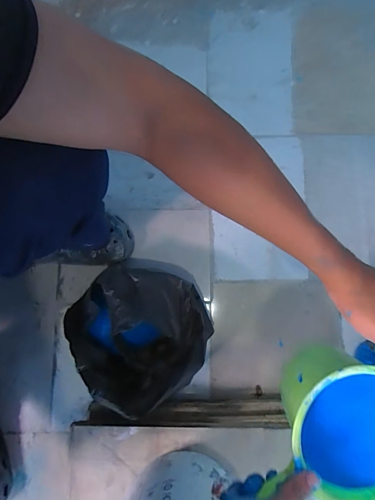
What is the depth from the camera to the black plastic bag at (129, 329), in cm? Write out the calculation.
Opposite edges: (77, 372), (200, 292)
Real span parallel to the image plane ≈ 24.9 cm
Span in pixels = √((200 − 77)² + (372 − 292)²) = 147 px
Focal length ≈ 330 px
Depth = focal length × real span ÷ span in pixels = 330 × 24.9 ÷ 147 = 55.9 cm
